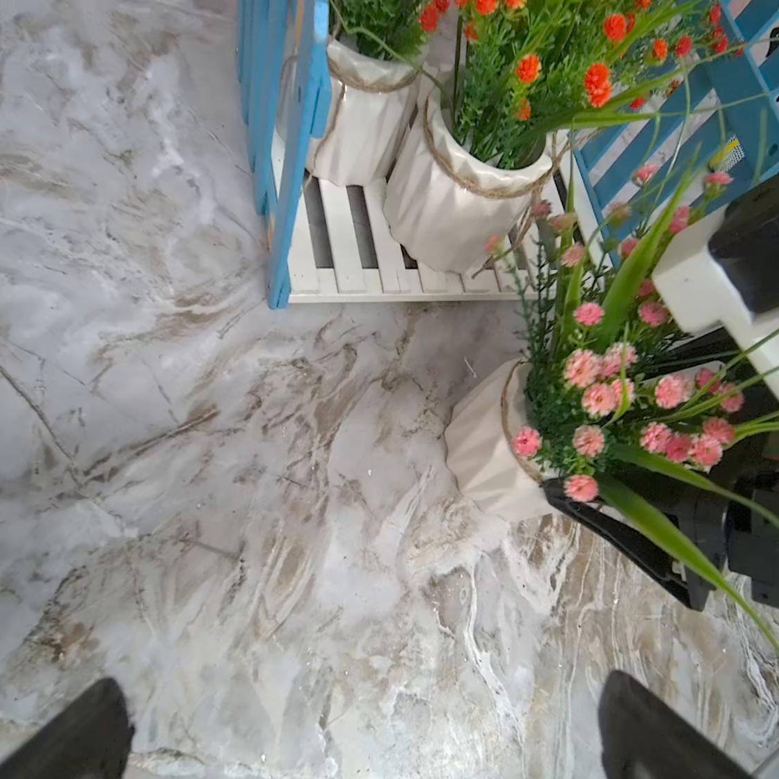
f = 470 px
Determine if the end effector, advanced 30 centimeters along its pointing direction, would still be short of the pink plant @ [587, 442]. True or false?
false
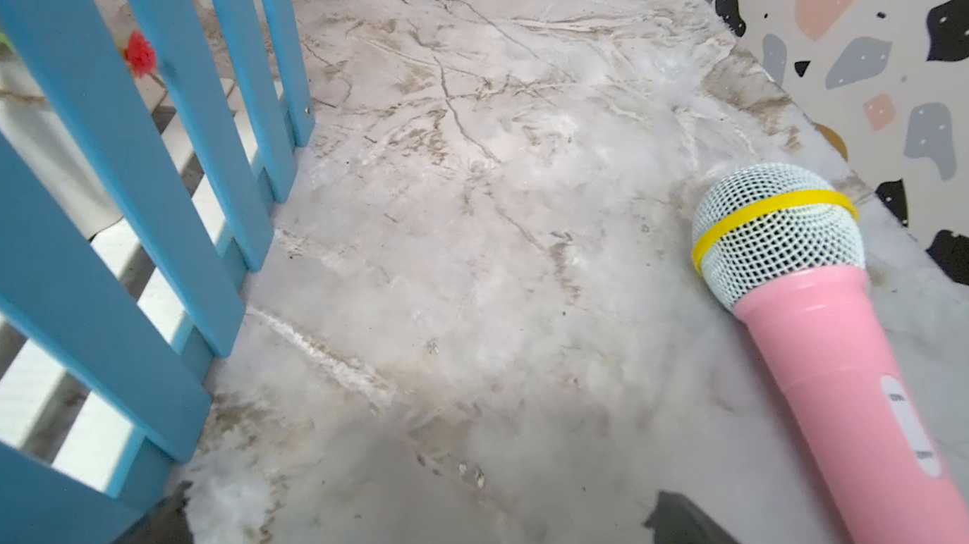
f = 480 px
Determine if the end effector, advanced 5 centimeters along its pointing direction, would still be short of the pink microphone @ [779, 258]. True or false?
true
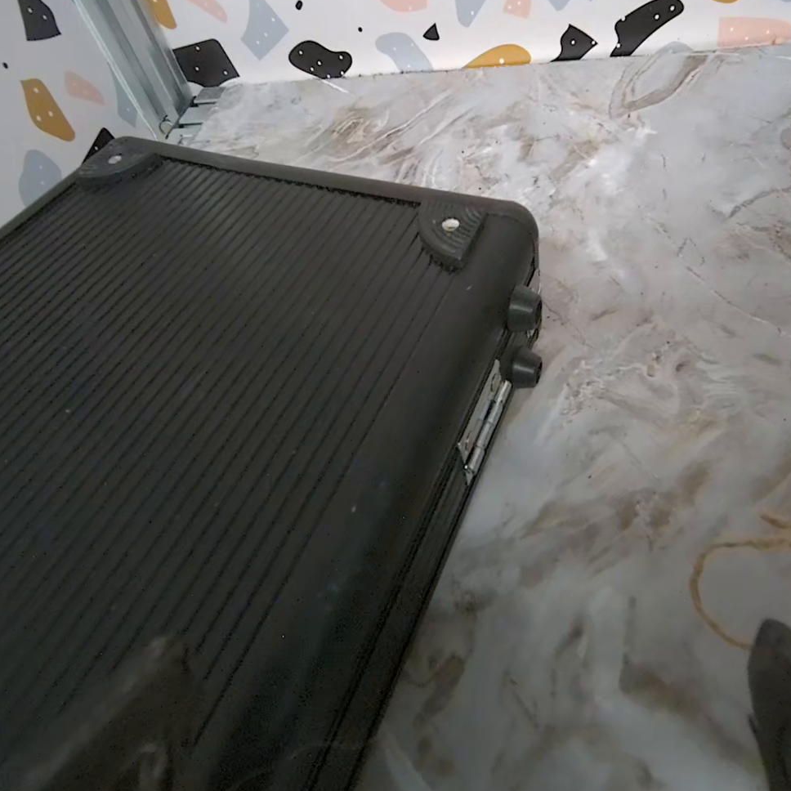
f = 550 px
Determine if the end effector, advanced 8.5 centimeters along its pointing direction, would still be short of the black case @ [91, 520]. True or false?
false
